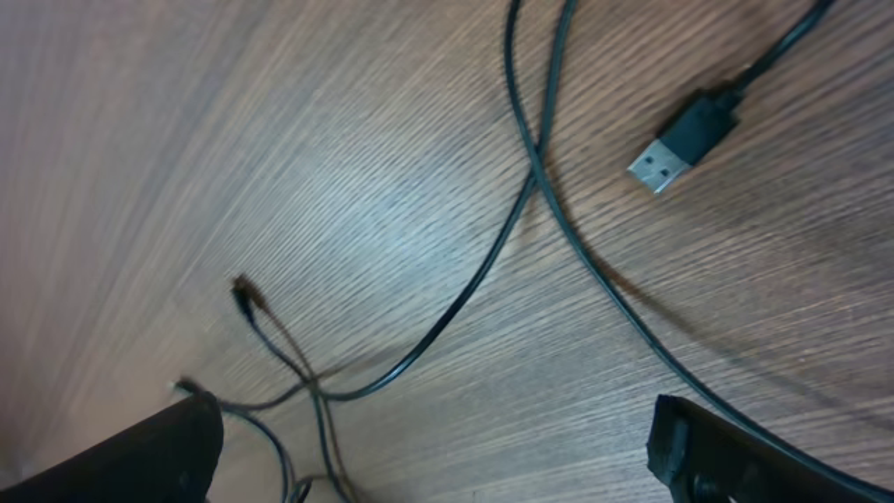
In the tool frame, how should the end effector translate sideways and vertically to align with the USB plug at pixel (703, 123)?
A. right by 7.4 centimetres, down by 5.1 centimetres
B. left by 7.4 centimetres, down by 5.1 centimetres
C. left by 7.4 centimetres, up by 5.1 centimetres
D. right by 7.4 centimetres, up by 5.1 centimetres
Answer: D. right by 7.4 centimetres, up by 5.1 centimetres
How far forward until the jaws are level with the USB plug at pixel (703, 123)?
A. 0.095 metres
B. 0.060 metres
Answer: B. 0.060 metres
